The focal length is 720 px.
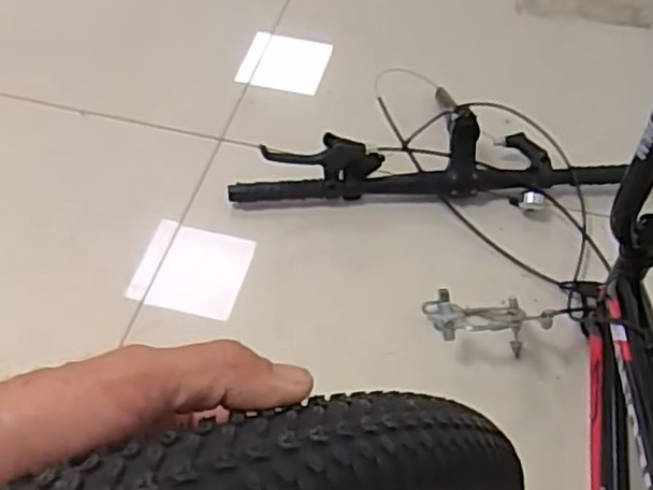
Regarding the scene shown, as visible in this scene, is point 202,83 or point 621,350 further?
point 202,83

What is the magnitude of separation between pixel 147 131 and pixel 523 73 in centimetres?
68.7

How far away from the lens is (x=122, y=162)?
3.225 feet

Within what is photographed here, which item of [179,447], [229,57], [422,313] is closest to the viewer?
[179,447]

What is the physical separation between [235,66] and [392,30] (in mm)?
386

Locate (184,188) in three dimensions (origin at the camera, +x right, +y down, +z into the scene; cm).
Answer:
(-18.6, -7.4, 96.0)

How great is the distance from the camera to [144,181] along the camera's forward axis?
38.06 inches

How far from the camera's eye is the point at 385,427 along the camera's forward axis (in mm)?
271

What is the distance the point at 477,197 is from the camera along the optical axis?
93.7cm

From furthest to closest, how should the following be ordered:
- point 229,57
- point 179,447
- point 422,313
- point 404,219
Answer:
point 229,57
point 404,219
point 422,313
point 179,447

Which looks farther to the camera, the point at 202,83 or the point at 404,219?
the point at 202,83

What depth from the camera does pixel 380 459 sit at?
26.3 centimetres

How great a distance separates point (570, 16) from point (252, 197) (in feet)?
2.031

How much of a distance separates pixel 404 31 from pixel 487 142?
2.440 ft

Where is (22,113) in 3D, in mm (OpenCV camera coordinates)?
(-447, -193, 1089)

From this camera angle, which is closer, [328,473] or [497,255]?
[328,473]

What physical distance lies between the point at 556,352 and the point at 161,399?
25.57 inches

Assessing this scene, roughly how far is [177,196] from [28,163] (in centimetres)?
21.0

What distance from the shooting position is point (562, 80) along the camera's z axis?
4.179ft

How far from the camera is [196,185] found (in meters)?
0.964

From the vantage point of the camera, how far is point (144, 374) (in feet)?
0.802

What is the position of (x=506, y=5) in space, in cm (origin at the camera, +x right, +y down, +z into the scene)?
(35.1, -46.6, 138.9)

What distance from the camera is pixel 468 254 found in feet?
2.892
